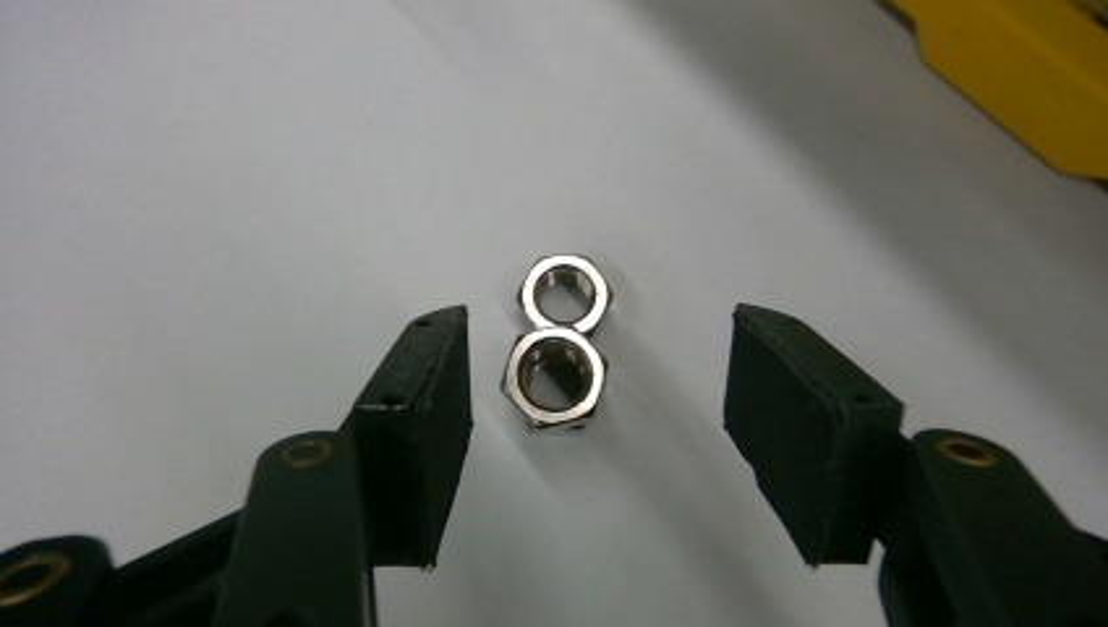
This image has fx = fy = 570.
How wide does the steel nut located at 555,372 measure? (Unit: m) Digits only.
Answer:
0.022
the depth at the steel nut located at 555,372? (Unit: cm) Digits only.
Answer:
14.1
